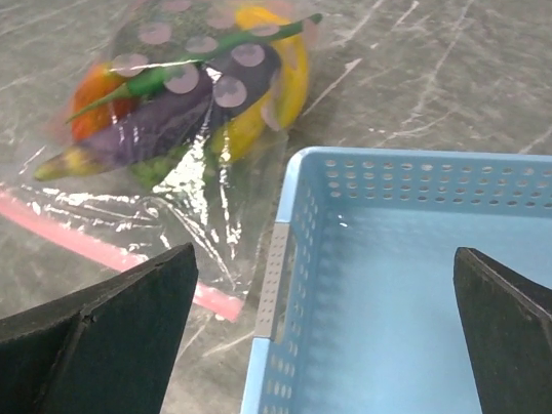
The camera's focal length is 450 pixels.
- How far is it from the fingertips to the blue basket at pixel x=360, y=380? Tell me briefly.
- The gap is 0.221 meters.
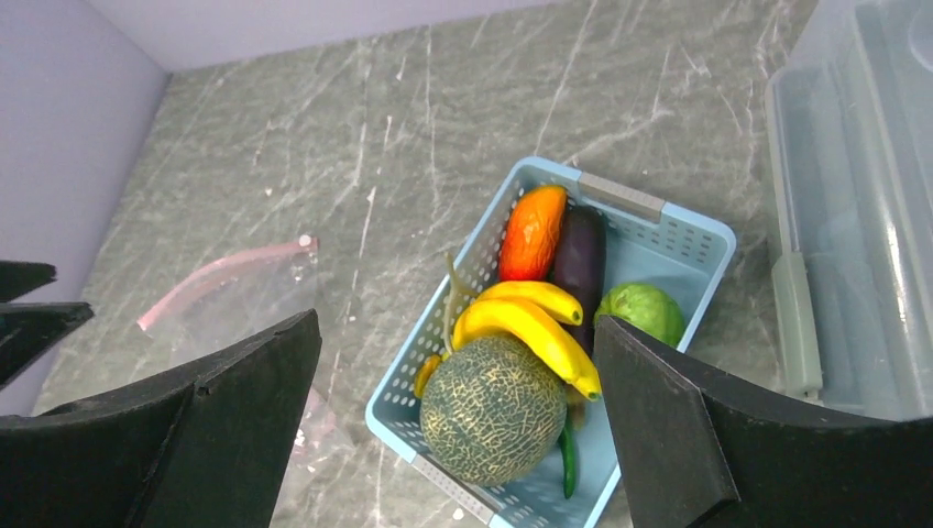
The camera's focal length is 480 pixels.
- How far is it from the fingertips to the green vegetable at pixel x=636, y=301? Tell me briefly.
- The gap is 0.283 meters.
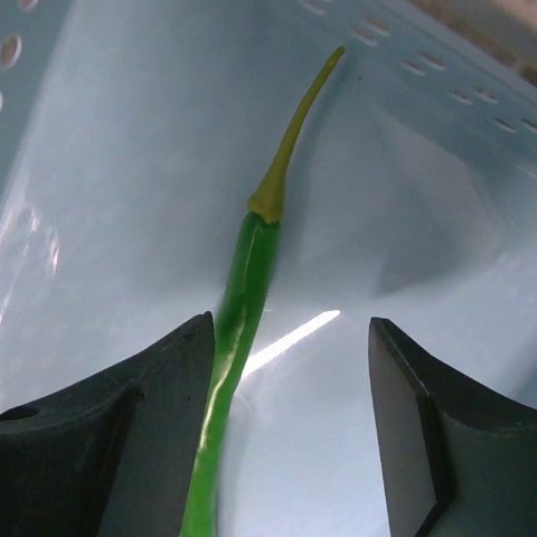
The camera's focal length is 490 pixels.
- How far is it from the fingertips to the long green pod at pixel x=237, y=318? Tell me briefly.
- The gap is 0.021 meters.
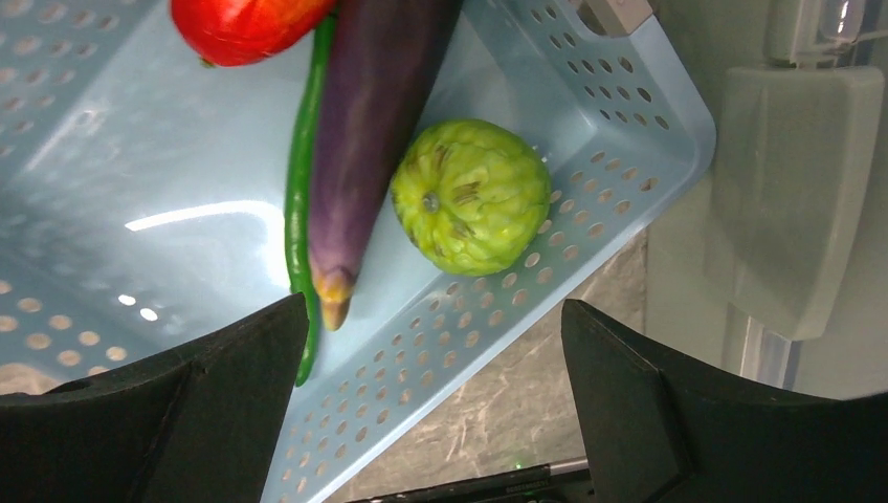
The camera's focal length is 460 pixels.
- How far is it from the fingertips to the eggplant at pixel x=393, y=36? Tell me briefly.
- The gap is 0.106 meters.
